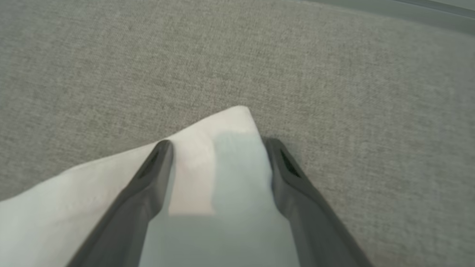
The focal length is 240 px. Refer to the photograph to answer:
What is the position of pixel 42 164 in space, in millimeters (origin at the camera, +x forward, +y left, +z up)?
(90, 82, -13)

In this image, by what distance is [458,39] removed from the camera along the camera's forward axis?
0.400 feet

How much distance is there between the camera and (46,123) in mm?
95

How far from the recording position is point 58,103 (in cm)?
9.8

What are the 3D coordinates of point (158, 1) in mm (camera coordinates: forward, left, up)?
(119, 42, 70)

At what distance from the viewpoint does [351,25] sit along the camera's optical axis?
120 mm

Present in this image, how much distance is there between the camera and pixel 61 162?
9.1 cm

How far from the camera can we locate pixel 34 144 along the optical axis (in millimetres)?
92

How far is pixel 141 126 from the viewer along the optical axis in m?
0.097

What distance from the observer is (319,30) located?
0.118m

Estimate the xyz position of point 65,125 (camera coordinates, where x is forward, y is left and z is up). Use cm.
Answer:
(9.5, 7.6, 0.3)

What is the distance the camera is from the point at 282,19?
0.390 ft
